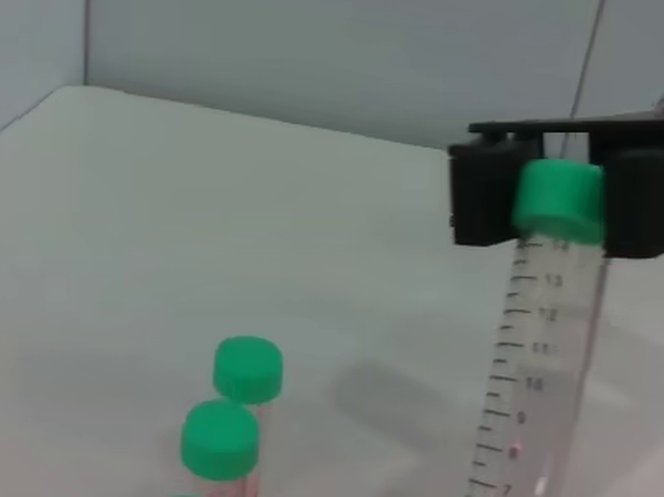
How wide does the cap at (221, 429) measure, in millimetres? 20
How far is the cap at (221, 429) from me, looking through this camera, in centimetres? 26.4
